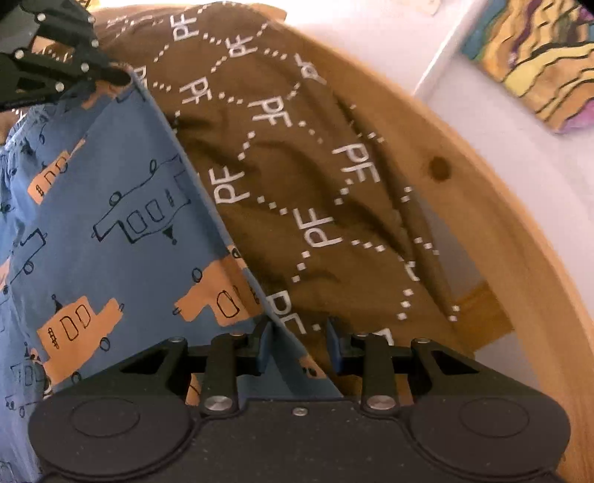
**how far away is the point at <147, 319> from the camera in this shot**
It's about 14.1 cm away.

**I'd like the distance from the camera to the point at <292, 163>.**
I'd say 18.5 cm.

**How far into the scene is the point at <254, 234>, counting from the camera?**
It's roughly 18.4 cm from the lens.

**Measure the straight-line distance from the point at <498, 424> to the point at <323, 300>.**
Approximately 14.0 cm.

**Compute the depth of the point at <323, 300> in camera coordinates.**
Around 17.6 cm.

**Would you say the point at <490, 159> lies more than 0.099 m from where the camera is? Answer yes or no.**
Yes.

